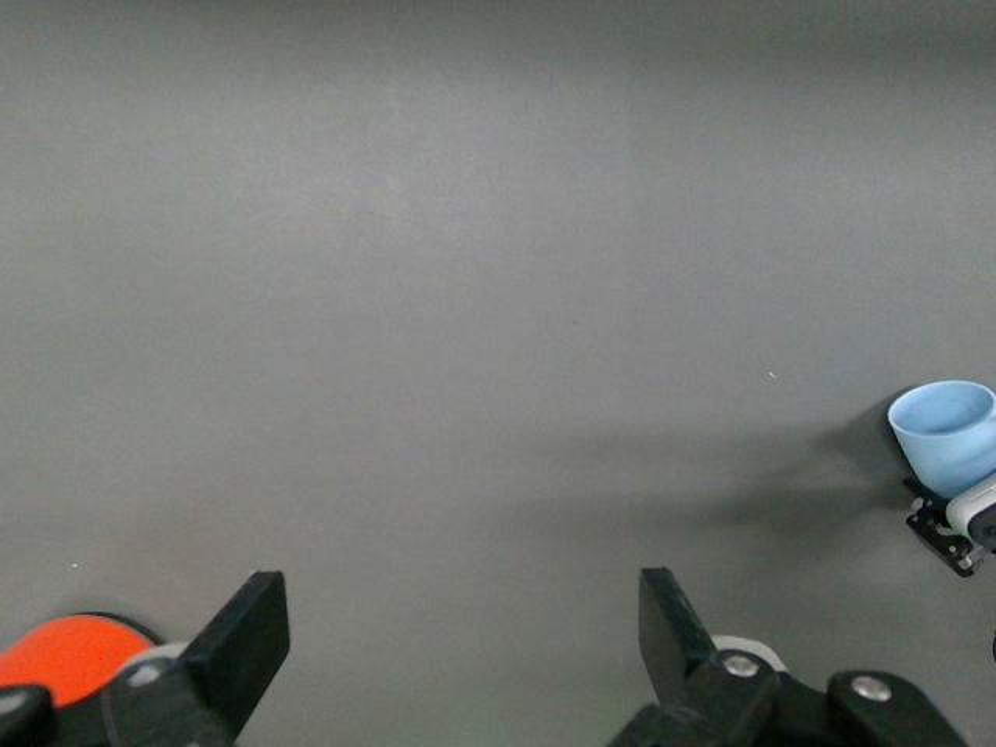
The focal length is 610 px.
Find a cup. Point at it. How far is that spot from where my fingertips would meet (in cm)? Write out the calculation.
Where the fingertips would meet: pixel (465, 608), depth: about 16.4 cm
Cup: pixel (942, 420), depth: about 55.2 cm
Ahead = object depth - fingertip depth = 55.2 - 16.4 = 38.8 cm
Right of the fingertips: about 41.6 cm
Down from the fingertips: about -2.5 cm
Total distance = sqrt(ahead^2 + right^2 + down^2) = sqrt(38.8^2 + 41.6^2 + (-2.5)^2) = 56.9 cm
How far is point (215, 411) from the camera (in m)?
0.588
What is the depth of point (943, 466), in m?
0.527
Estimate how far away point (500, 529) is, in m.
0.596
